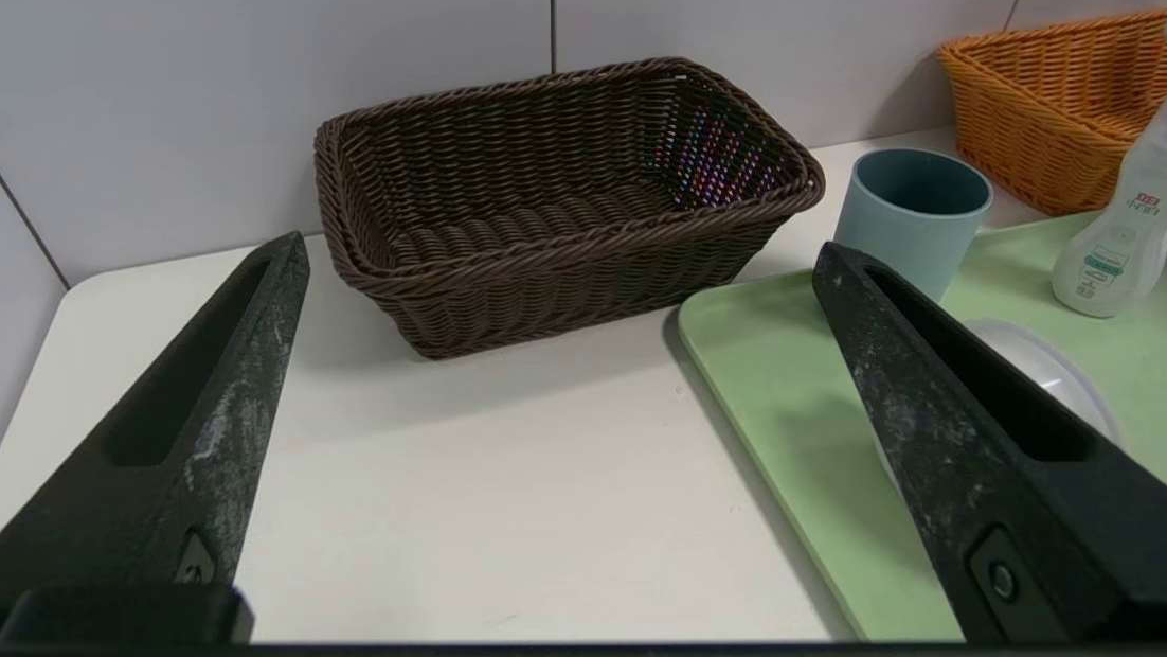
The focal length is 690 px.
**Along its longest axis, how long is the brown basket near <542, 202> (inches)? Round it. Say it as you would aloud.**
Eleven inches.

